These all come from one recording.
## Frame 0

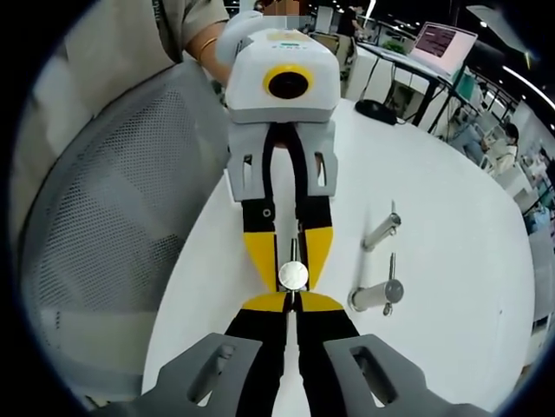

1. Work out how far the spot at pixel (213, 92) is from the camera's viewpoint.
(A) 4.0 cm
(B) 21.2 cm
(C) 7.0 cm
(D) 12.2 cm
(B)
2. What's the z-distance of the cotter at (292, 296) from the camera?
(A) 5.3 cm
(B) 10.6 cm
(B)
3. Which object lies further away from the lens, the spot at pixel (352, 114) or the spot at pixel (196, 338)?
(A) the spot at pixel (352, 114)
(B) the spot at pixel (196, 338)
(A)
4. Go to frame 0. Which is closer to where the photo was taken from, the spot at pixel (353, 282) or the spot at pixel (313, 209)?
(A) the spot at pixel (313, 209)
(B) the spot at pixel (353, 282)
(A)
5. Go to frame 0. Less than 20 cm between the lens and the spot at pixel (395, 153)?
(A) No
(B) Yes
(A)
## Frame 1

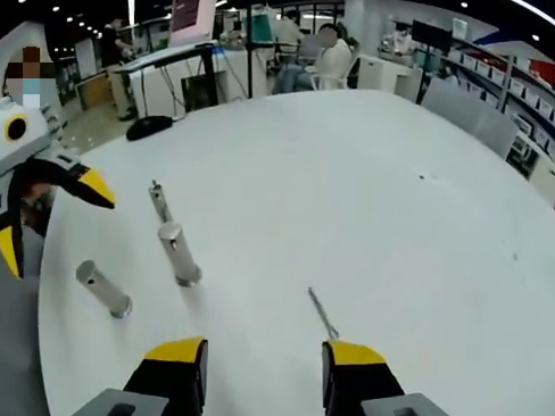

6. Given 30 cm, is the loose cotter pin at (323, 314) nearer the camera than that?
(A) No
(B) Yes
(B)
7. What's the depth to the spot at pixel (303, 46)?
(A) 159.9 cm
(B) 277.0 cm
(B)
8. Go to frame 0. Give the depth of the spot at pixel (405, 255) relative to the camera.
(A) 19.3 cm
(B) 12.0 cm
(A)
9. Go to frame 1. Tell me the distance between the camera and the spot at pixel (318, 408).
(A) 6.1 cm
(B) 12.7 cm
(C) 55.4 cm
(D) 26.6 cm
(B)
